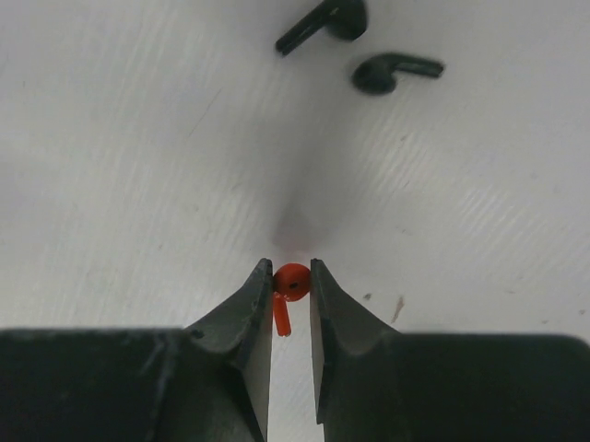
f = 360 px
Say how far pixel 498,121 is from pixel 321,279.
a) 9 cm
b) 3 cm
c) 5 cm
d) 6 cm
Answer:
a) 9 cm
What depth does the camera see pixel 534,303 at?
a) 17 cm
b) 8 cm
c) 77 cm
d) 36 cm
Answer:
a) 17 cm
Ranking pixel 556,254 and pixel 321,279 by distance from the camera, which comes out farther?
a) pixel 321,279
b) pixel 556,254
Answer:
b) pixel 556,254
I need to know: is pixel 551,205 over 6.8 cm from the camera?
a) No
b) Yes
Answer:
b) Yes
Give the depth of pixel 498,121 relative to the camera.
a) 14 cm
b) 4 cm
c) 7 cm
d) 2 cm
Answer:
a) 14 cm
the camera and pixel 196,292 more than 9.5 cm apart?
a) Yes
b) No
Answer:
a) Yes
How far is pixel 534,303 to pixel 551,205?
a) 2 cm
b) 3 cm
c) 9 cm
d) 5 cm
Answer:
d) 5 cm
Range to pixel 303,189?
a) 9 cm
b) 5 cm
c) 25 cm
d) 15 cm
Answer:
d) 15 cm
